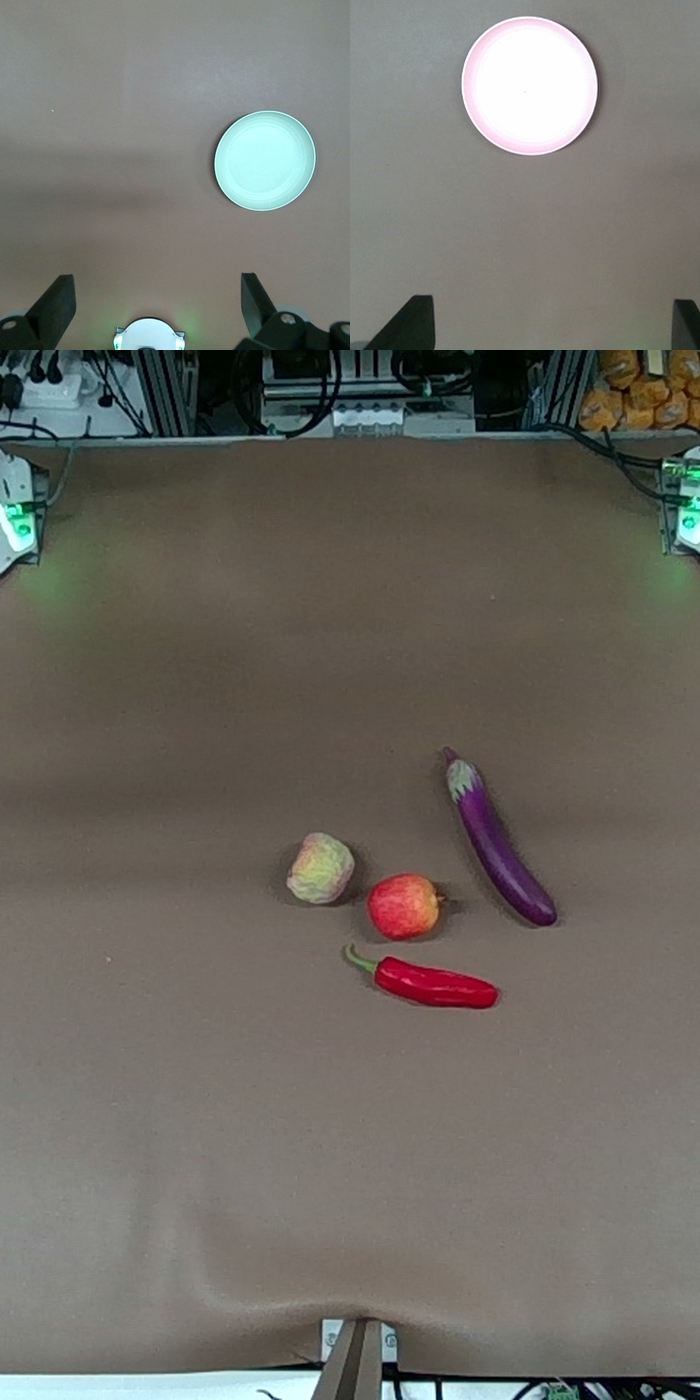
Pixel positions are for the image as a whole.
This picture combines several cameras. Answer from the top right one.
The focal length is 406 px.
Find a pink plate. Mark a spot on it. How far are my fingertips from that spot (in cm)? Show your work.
Where the fingertips would meet: at (554, 322), depth ≈ 16.4 cm
Pink plate: at (528, 85), depth ≈ 59.9 cm
Forward = object depth - fingertip depth = 59.9 - 16.4 = 43.5 cm
Right of the fingertips ≈ -6.5 cm
Down from the fingertips ≈ -18.7 cm
Straight-line distance = √(forward² + right² + down²) = √(43.5² + (-6.5)² + (-18.7)²) = 47.8 cm
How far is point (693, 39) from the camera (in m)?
0.585
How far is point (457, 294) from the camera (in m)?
0.705
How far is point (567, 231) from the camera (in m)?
0.667
